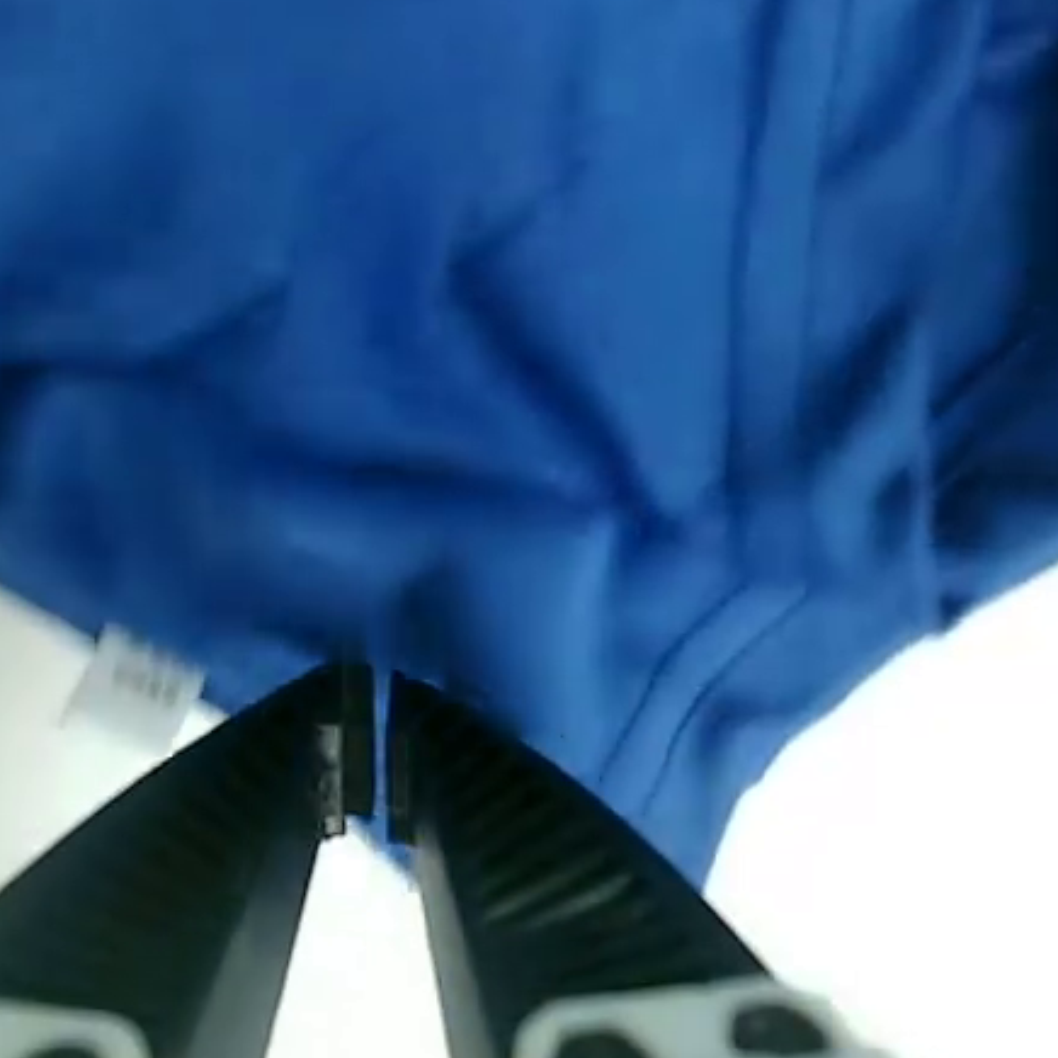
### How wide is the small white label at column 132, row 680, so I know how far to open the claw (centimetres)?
1.6 cm.

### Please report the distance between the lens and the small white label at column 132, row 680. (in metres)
0.155 m.

